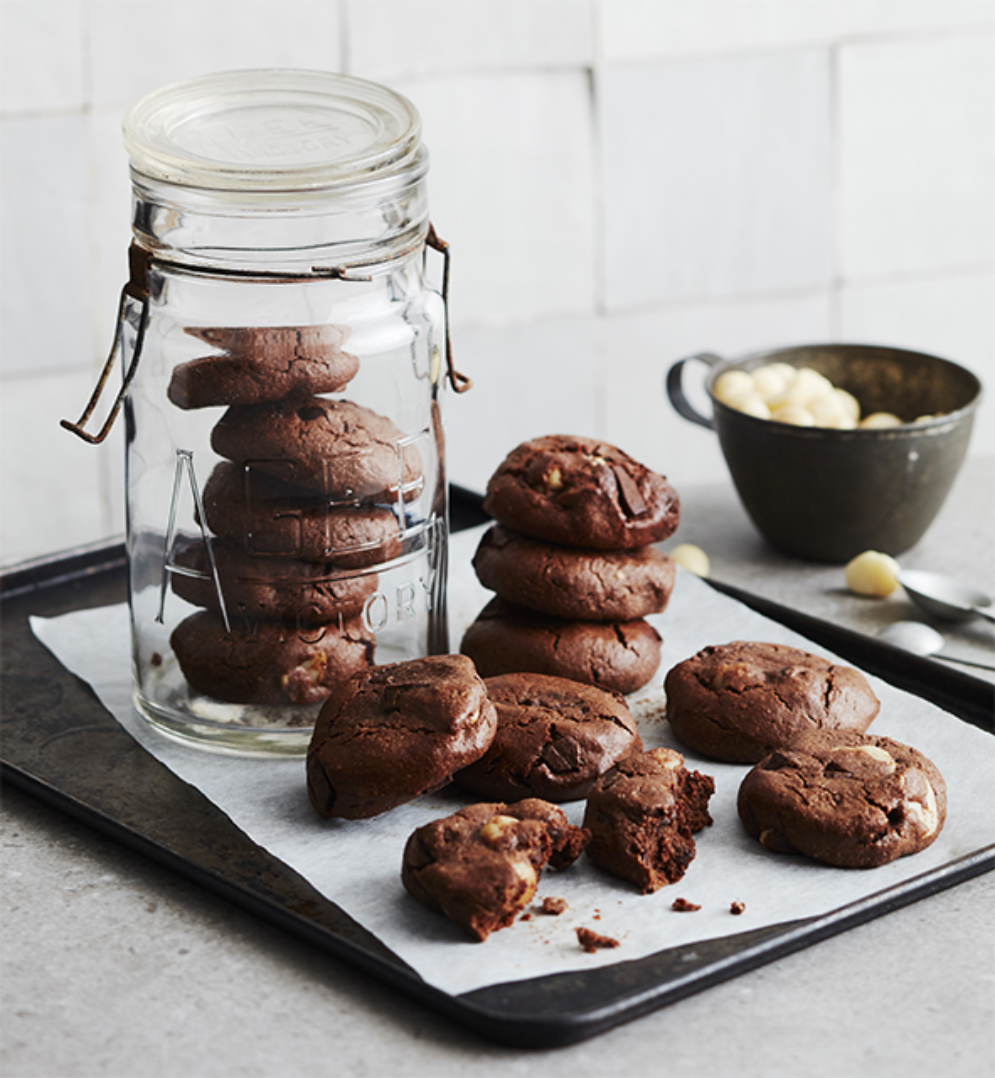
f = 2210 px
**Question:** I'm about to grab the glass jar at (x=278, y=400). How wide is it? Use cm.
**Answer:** 12

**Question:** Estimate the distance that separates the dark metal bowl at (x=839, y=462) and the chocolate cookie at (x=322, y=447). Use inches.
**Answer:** 10

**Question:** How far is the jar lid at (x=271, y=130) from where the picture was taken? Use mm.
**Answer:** 696

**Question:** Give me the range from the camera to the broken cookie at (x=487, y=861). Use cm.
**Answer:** 61

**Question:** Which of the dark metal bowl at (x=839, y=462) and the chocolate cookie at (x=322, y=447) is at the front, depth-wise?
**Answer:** chocolate cookie

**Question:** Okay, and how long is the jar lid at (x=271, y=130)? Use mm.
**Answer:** 93

